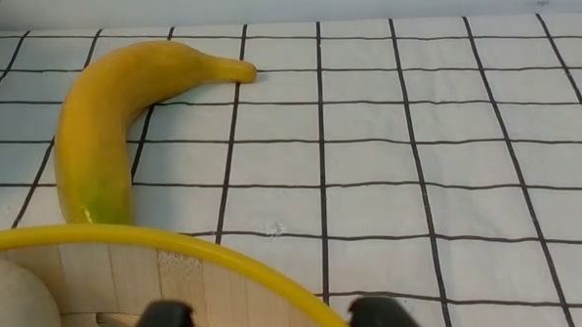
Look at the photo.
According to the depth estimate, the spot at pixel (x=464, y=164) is 442 millimetres from the camera.
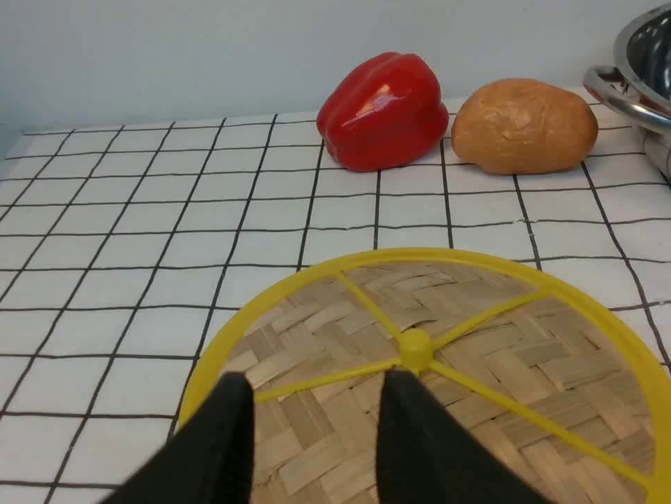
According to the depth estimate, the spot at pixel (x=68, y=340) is 349 millimetres from the camera.
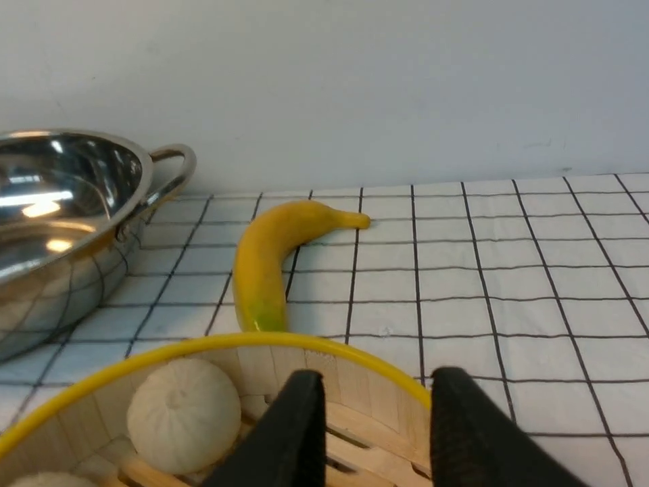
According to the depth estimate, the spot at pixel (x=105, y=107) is 572 millimetres from the camera.
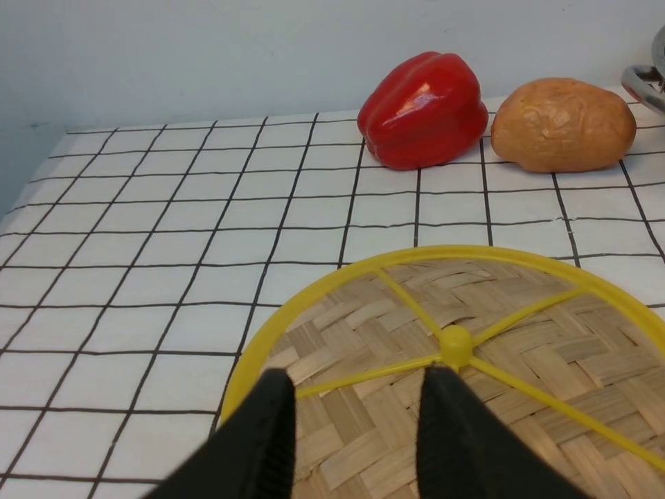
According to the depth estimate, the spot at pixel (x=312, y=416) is 277 millimetres from the camera.
